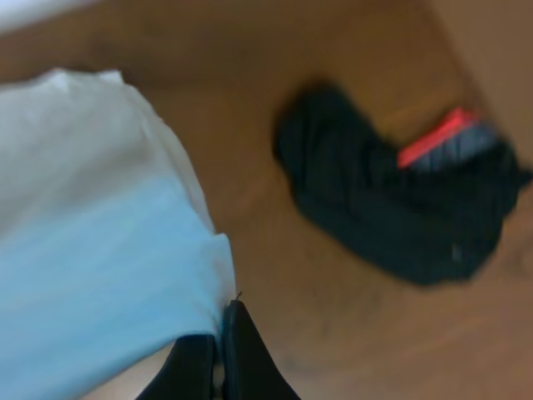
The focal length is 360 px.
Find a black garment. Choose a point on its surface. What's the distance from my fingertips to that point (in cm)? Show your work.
Where the fingertips would meet: pixel (220, 330), depth: about 9.5 cm
Black garment: pixel (418, 220), depth: about 41.5 cm
Ahead = object depth - fingertip depth = 41.5 - 9.5 = 32.0 cm
Right of the fingertips: about 22.8 cm
Down from the fingertips: about -0.9 cm
Distance = sqrt(ahead^2 + right^2 + down^2) = sqrt(32.0^2 + 22.8^2 + (-0.9)^2) = 39.3 cm
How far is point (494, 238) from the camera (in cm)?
44.2
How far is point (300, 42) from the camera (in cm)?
49.0
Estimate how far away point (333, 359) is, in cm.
42.5
